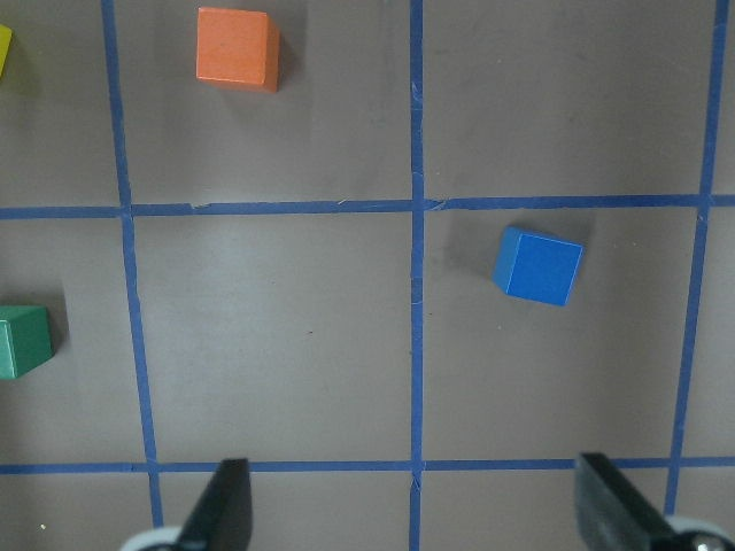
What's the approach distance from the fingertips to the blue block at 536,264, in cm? 24.7
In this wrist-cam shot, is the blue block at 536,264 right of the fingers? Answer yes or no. Yes.
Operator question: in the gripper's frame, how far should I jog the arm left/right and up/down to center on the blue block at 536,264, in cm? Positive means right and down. 11.3, -3.9
